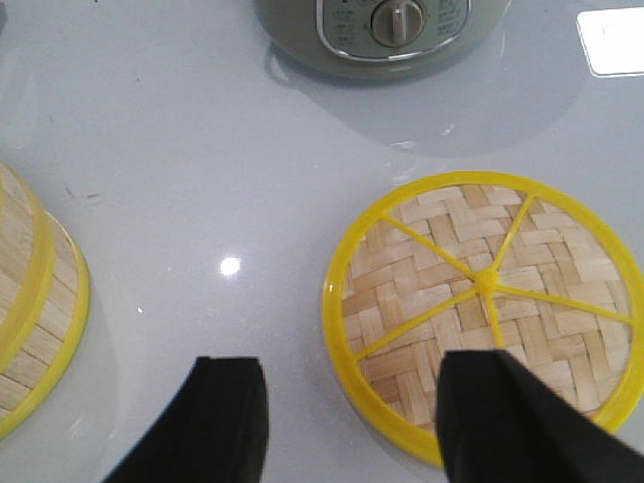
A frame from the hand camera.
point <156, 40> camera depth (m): 0.590
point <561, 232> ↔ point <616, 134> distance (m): 0.133
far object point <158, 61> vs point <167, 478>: point <158, 61>
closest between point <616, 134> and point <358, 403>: point <358, 403>
